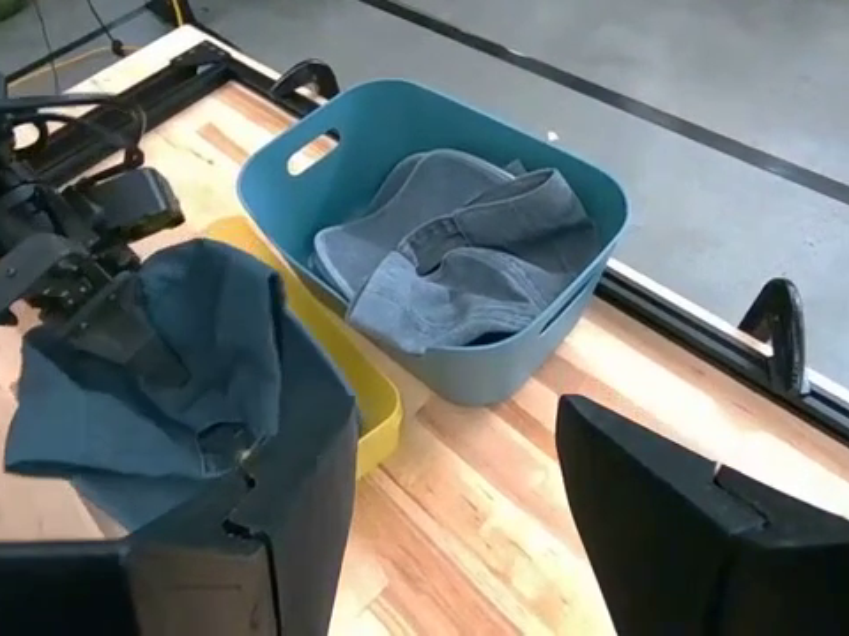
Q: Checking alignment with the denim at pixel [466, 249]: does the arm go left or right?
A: I'd say right.
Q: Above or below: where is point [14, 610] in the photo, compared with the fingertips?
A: In the photo, point [14, 610] is below the fingertips.
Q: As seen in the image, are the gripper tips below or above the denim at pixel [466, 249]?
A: In the image, the gripper tips are below the denim at pixel [466, 249].
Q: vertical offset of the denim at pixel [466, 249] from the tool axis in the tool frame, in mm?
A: For the arm to point straight at the denim at pixel [466, 249], its up/down shift in the tool frame is 51 mm down.
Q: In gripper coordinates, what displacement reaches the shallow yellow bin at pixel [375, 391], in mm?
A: It's 36 mm left, 141 mm down and 276 mm forward in the gripper's frame.
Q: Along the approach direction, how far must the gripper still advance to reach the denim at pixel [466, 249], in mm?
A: Around 338 mm forward.
